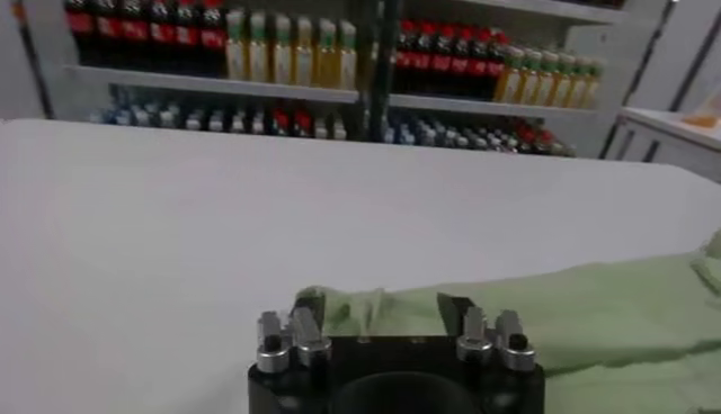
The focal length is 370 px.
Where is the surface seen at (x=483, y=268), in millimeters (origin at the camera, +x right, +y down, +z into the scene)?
(124, 55, 373)

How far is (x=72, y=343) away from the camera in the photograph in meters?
0.240

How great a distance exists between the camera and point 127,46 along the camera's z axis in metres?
1.107

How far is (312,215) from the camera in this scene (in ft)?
1.358

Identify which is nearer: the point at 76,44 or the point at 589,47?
the point at 76,44

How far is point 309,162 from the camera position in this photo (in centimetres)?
53.0

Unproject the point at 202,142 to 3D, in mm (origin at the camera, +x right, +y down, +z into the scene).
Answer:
(-231, -103, 540)

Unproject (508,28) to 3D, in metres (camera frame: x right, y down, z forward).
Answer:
(0.636, -0.792, 1.586)

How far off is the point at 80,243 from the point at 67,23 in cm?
111.4

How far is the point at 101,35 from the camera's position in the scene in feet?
3.524

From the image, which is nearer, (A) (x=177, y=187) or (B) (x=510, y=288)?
(B) (x=510, y=288)

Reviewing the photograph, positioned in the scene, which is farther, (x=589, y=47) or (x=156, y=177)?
(x=589, y=47)

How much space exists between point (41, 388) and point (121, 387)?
0.138 feet

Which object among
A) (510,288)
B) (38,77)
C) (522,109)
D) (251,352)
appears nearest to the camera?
(251,352)

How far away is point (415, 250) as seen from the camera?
38.3 centimetres

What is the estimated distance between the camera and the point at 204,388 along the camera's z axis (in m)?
0.226

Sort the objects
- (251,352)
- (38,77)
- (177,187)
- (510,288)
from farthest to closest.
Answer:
(38,77), (177,187), (510,288), (251,352)

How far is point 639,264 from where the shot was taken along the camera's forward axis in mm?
409

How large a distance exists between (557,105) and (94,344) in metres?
1.608

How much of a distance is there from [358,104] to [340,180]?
0.851 meters

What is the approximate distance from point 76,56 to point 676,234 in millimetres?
1500

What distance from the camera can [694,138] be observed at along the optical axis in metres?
1.096

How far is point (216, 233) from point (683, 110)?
293.5 centimetres
